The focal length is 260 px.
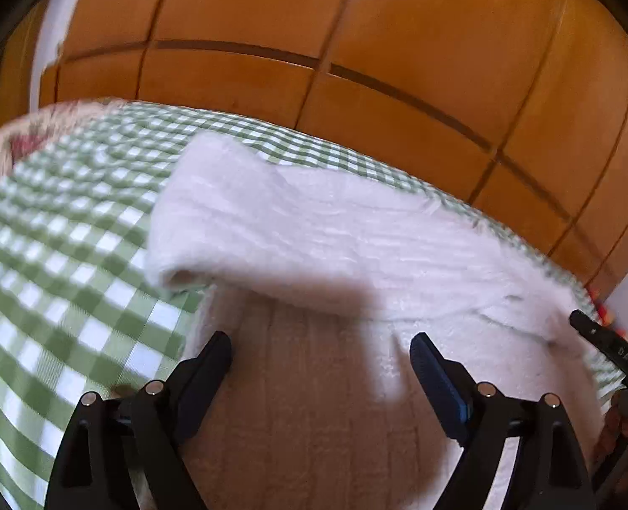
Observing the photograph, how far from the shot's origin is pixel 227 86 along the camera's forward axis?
397 mm

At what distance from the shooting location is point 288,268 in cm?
13.9

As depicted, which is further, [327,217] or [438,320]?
[327,217]

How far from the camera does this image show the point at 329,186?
0.782 feet

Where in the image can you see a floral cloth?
[17, 143]

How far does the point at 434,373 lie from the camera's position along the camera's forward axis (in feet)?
0.274

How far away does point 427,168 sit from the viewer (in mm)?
471

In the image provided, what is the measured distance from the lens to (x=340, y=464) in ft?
0.263

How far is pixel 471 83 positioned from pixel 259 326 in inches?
21.13

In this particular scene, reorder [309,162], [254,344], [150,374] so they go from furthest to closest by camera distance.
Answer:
[309,162] → [254,344] → [150,374]

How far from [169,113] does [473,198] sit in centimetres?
61.6

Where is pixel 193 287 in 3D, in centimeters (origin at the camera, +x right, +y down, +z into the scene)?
(-6.3, 1.6, 12.3)

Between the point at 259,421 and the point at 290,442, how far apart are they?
0.015 metres

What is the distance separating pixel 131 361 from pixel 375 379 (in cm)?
11.6

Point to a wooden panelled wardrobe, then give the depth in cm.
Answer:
(361, 63), 36.1 cm

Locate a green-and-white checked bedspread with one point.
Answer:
[67, 248]

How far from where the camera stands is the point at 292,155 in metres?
0.316

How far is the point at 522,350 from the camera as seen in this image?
160 mm

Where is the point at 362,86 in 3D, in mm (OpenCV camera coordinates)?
(85, -306, 390)

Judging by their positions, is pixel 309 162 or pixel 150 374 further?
pixel 309 162
